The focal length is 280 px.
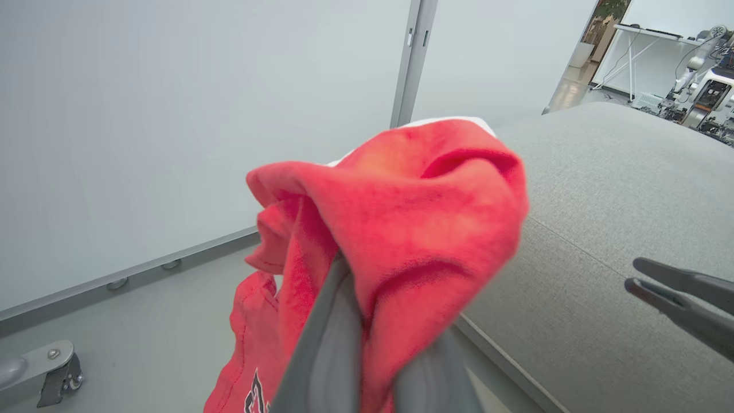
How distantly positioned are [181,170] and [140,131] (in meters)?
0.088

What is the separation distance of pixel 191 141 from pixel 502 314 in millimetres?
568

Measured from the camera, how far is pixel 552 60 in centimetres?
107.2

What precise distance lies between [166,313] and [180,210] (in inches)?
8.00

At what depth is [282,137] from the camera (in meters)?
0.564

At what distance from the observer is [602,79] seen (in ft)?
10.094

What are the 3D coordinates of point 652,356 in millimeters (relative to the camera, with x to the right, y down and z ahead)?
(315, 178, 287)

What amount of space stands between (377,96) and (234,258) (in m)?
0.509

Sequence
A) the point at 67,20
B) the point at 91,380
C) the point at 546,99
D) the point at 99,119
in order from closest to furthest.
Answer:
the point at 67,20, the point at 99,119, the point at 91,380, the point at 546,99

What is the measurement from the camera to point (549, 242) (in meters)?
0.360

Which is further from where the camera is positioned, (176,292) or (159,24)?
(176,292)

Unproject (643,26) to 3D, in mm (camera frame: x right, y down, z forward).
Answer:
(2743, -1691, 2592)

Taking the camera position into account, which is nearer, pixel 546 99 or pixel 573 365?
pixel 573 365

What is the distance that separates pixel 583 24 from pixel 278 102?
4.189ft

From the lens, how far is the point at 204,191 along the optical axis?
0.523 metres

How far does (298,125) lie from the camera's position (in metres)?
0.573

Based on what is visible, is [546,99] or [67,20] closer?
[67,20]

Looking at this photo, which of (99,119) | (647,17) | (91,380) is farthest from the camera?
(647,17)

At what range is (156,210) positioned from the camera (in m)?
0.484

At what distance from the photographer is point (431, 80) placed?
0.744 meters

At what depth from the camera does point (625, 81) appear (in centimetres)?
289.1

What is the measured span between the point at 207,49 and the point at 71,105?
193mm

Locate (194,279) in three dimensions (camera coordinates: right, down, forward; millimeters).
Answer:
(-372, 178, 590)
